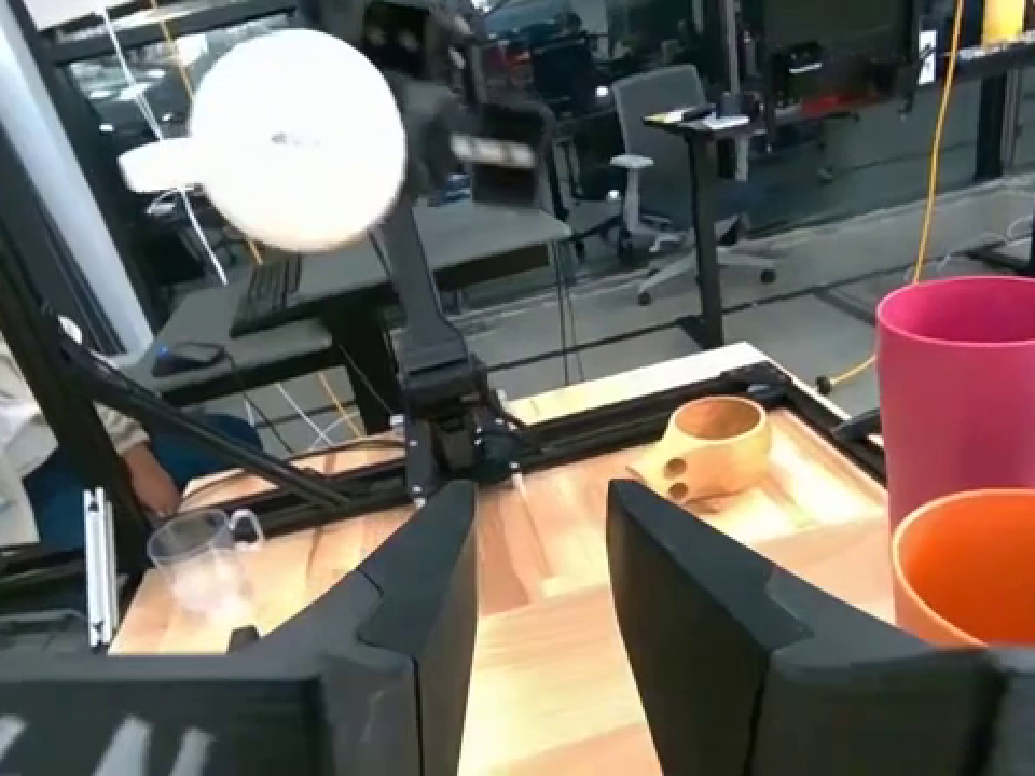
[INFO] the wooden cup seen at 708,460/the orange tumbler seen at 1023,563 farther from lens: wooden cup
